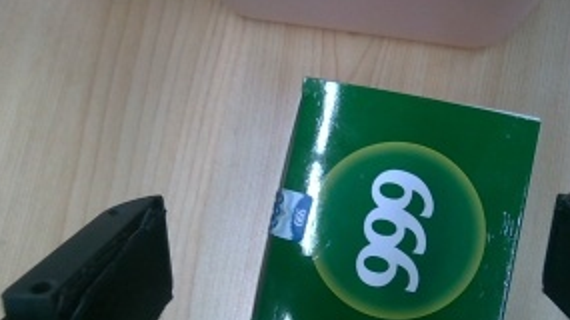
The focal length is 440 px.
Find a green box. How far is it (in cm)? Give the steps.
Location: (399, 207)
Endpoints: (275, 208), (512, 256)
Size in pixels = sqrt((512 - 275)^2 + (256 - 208)^2) = 242 px
Physical size: about 7.4 cm
Depth = focal length * physical size / size in pixels = 440 * 7.4 / 242 = 13.5 cm
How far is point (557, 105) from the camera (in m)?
0.204
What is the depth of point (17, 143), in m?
0.233
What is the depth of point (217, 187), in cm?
22.0
